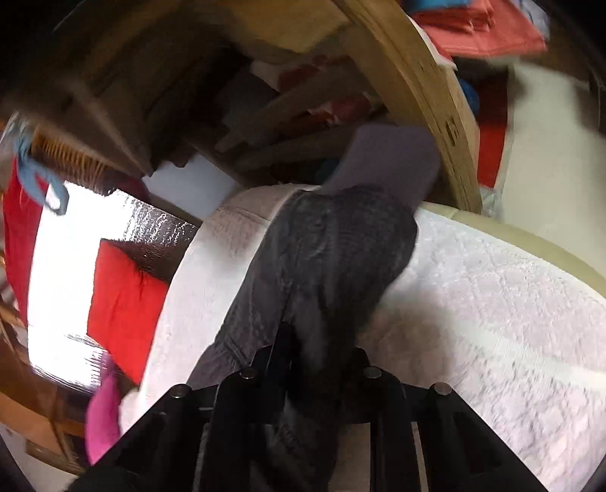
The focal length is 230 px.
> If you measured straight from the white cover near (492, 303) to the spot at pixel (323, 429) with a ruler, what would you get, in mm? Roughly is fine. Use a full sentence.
The spot at pixel (323, 429) lies at a distance from the white cover near (492, 303) of about 108 mm.
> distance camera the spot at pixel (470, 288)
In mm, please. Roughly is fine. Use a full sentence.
The spot at pixel (470, 288) has a depth from the camera of 107 mm.
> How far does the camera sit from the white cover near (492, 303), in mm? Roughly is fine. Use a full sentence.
Measured from the camera, the white cover near (492, 303) is 95 mm away.
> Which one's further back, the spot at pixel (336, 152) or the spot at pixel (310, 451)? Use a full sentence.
Seen from the camera, of the spot at pixel (336, 152) and the spot at pixel (310, 451) the further one is the spot at pixel (336, 152).
